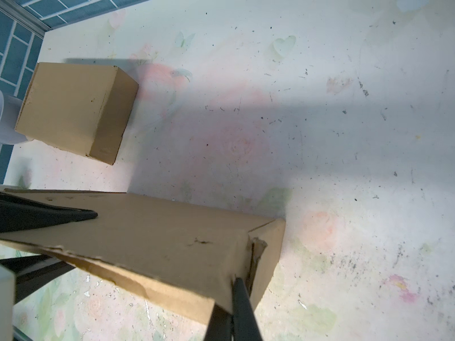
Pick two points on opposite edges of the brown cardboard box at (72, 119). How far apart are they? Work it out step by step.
Real size ≈ 16.2 cm
Edge pixels: (63, 149), (90, 65)
Size in the image = √((90 - 63)² + (149 - 65)²) = 88 px
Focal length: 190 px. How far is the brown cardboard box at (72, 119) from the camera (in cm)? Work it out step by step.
Distance from the camera = focal length · real size / size in the image = 190 · 16.2 / 88 = 35.0 cm
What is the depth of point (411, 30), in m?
0.240
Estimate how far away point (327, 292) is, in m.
0.226
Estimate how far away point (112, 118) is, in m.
0.360
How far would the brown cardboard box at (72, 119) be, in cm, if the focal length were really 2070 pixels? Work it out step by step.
Distance from the camera = focal length · real size / size in the image = 2070 · 16.2 / 88 = 381.1 cm
